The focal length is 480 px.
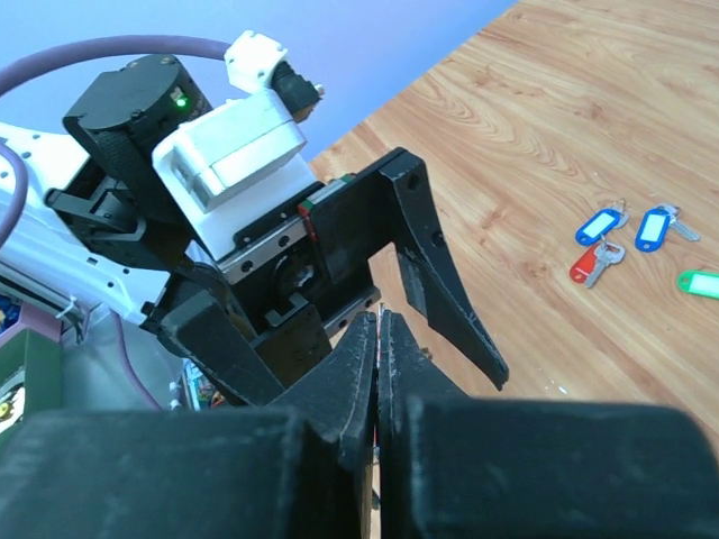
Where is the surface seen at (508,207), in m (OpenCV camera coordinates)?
(0.168, -0.070, 0.535)

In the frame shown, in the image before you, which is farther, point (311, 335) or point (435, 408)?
point (311, 335)

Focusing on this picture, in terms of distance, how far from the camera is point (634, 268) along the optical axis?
0.429m

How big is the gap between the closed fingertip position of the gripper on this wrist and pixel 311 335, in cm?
10.2

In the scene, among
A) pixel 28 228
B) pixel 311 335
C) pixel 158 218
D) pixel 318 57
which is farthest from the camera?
pixel 318 57

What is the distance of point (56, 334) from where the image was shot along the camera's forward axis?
800mm

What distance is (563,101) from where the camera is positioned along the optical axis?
583 millimetres

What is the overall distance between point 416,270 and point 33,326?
29.69 inches

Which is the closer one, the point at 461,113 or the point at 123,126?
the point at 123,126

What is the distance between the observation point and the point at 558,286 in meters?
0.455

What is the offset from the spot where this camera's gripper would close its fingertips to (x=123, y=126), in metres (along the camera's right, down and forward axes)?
(-0.104, -0.080, 0.065)

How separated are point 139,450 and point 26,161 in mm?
354

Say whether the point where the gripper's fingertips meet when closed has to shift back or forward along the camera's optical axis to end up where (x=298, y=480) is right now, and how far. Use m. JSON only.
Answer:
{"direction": "back", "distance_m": 0.112}

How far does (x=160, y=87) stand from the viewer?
0.715 ft

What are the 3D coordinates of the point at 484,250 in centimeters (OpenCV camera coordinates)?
(13.7, -2.0, 51.8)

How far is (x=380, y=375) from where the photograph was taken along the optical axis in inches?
3.74

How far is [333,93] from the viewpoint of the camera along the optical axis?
0.766 meters

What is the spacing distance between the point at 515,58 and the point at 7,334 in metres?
0.864

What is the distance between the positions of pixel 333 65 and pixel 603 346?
22.25 inches

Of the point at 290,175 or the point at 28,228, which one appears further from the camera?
the point at 28,228

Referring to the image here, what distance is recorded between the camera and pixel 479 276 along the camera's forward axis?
50.4 cm

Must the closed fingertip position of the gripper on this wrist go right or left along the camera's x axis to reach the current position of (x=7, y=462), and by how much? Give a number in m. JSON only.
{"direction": "left", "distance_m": 0.024}

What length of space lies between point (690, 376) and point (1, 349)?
2.970 ft

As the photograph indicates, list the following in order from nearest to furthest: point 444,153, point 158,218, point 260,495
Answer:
1. point 260,495
2. point 158,218
3. point 444,153

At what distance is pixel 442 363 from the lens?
471 mm

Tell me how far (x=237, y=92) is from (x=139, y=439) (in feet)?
2.442

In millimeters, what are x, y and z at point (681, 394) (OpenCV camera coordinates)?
(249, 97, 359)
